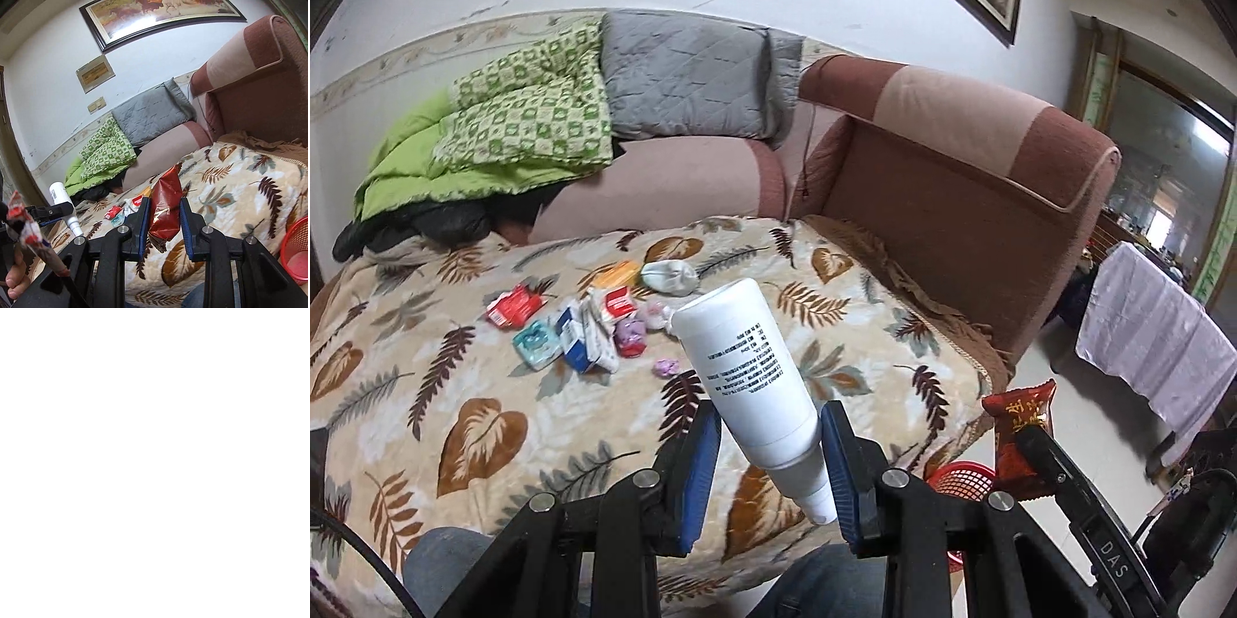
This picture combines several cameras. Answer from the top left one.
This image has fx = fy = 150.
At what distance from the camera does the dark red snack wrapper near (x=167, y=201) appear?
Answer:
~4.3 inches
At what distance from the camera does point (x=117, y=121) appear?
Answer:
~43.9 inches
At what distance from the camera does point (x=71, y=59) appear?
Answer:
~42.4 inches
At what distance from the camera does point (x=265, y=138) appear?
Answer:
~22.2 inches
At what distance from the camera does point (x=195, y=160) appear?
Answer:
~32.6 inches
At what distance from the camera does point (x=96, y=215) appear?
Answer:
~30.7 inches
